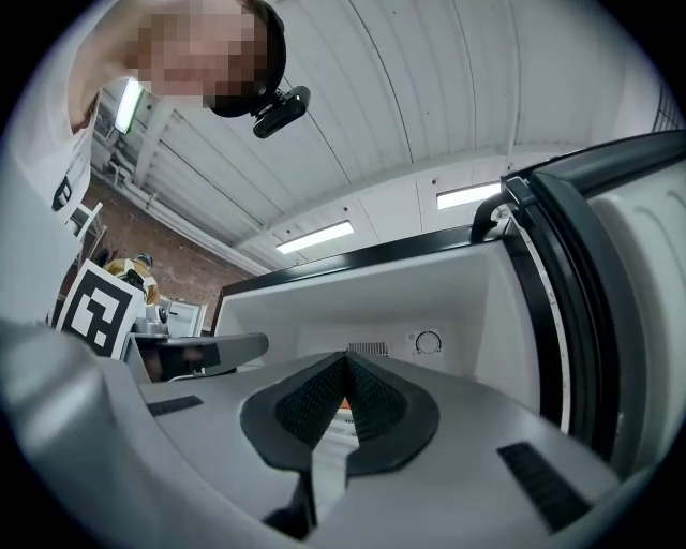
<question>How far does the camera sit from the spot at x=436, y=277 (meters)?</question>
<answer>0.133 meters.</answer>
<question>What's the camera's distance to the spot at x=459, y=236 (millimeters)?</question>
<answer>114 millimeters.</answer>
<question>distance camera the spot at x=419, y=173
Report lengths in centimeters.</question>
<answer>140.1 centimeters.</answer>
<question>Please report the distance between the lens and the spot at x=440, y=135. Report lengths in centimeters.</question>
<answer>115.7 centimeters.</answer>
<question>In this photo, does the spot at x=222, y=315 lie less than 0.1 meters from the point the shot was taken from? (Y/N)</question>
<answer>N.</answer>
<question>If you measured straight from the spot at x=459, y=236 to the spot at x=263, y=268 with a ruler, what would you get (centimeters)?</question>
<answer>322.2 centimeters.</answer>
